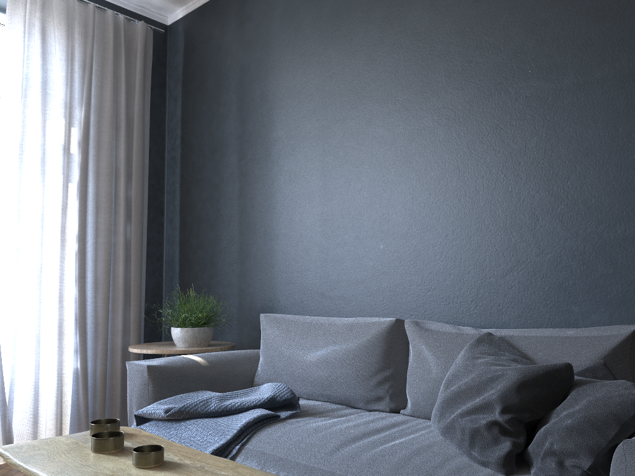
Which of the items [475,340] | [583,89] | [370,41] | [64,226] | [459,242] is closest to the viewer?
[475,340]

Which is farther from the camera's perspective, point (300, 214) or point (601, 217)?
point (300, 214)

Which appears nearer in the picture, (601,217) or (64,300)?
(601,217)

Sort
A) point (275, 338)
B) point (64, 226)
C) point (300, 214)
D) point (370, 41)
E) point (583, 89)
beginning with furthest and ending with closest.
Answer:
point (64, 226) → point (300, 214) → point (370, 41) → point (275, 338) → point (583, 89)

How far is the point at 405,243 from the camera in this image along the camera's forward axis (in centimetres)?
261

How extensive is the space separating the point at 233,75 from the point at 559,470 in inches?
119

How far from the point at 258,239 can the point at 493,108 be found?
5.21 feet

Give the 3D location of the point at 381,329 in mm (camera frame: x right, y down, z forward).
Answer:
(263, 343, 2279)

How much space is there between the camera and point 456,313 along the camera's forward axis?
7.91 feet

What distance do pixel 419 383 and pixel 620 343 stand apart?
0.71 m

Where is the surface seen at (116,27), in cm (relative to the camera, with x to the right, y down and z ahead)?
(-135, -147, 369)

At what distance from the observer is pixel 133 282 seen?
3620 mm

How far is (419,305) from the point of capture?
254 centimetres

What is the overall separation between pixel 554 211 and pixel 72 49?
117 inches

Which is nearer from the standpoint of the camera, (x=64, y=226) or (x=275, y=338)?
(x=275, y=338)

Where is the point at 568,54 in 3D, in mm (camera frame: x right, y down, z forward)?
(983, -753, 2149)

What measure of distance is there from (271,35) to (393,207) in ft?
4.79

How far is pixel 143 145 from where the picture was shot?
148 inches

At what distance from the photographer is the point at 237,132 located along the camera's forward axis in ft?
11.6

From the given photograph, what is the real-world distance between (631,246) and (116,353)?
295 cm

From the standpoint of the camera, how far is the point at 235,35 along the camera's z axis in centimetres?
362

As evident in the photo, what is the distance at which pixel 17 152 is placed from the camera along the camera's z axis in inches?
125

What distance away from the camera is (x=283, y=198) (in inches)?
126
